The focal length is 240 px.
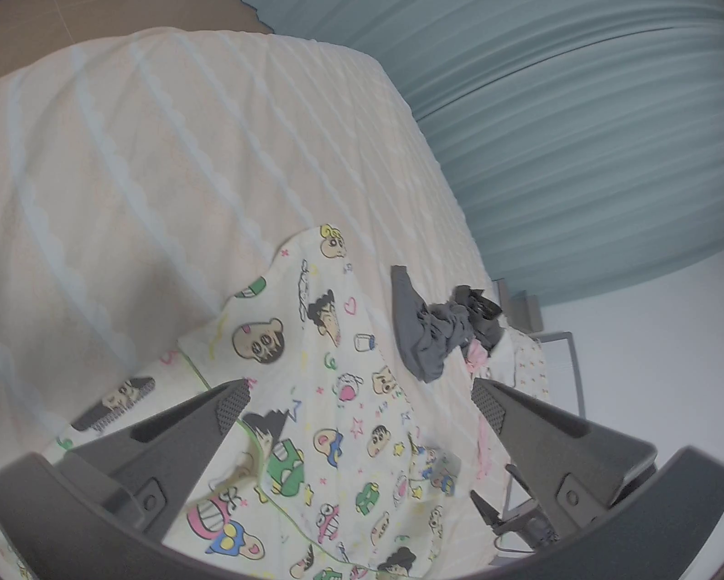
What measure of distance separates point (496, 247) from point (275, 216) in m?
1.569

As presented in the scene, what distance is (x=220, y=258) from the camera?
18.7 cm

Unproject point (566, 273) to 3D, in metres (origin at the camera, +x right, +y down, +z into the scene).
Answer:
(1.515, -0.085, 1.414)

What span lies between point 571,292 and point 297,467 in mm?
2153

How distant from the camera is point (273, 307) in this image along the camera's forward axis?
8.51 inches

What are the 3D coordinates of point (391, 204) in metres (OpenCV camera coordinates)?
(0.061, -0.172, 0.458)

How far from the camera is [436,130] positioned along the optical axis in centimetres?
101.8

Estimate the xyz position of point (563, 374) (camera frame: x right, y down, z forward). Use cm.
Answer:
(130.7, 58.2, 122.4)

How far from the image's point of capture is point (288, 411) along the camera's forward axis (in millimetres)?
180

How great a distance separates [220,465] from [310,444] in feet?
0.294

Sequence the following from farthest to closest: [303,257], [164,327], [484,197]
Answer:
1. [484,197]
2. [303,257]
3. [164,327]

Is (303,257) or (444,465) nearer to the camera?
(303,257)

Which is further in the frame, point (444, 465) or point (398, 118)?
point (398, 118)

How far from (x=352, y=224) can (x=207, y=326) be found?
9.58 inches

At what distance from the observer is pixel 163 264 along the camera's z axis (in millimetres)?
149

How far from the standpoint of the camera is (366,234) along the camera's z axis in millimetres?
366

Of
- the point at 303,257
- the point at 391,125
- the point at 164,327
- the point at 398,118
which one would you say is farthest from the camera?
the point at 398,118

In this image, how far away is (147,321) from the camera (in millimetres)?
134

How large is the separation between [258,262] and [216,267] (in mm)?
42

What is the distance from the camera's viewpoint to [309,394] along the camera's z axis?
22.8cm

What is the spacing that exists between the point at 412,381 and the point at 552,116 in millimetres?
1336

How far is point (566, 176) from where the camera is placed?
94.2cm

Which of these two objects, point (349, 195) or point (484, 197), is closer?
point (349, 195)
